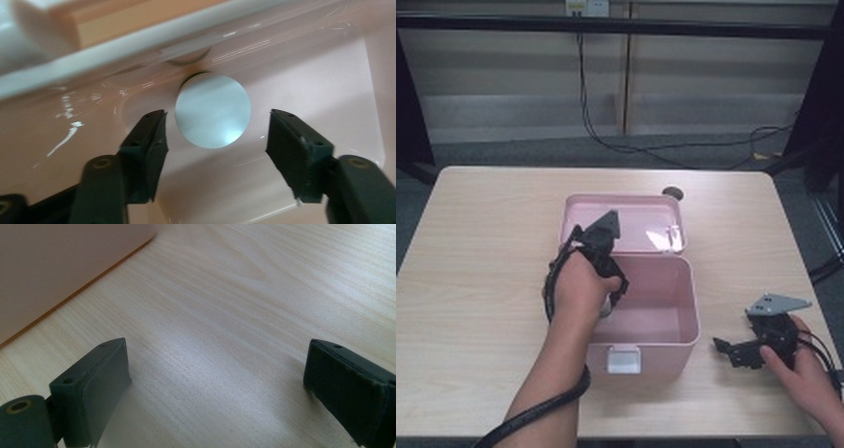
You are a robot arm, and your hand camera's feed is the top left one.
Quick check: the white disc at pixel x=213, y=111 wider than 1 in?
yes
What depth does the camera see the white disc at pixel x=213, y=111 at? Measure in inches. Round it.
Close to 4 in.
